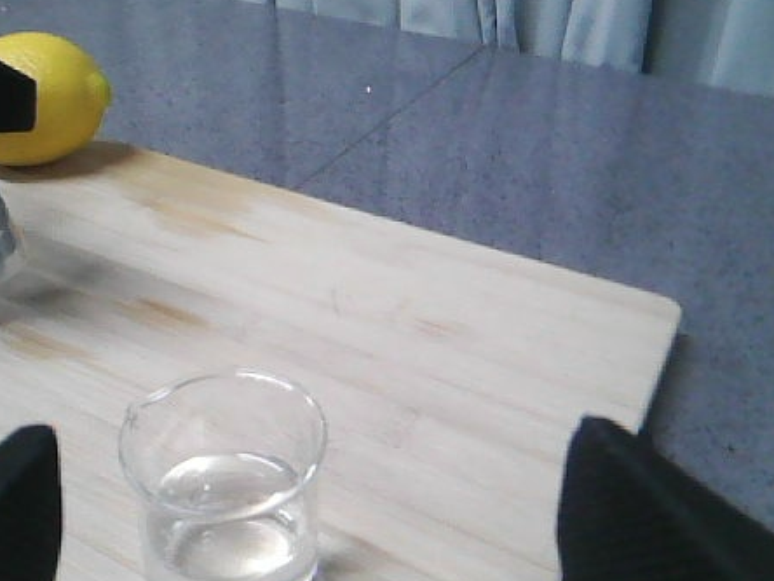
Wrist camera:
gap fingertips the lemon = 35.0 cm
